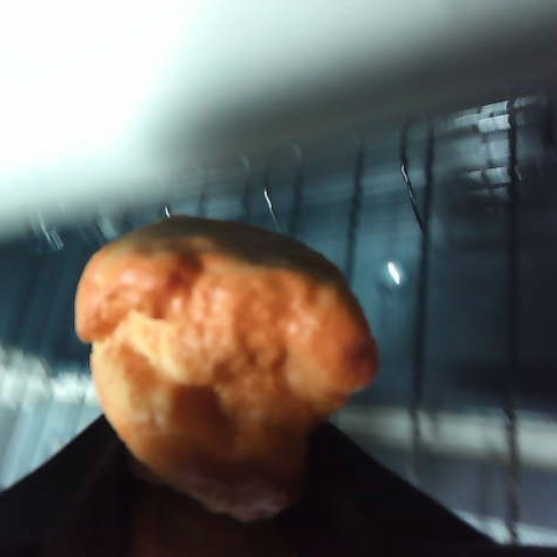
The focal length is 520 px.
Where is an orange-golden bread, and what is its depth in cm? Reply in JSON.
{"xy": [222, 359], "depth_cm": 7.8}
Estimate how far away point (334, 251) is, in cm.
23.7
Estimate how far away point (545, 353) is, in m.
0.170
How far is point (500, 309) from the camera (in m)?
0.186
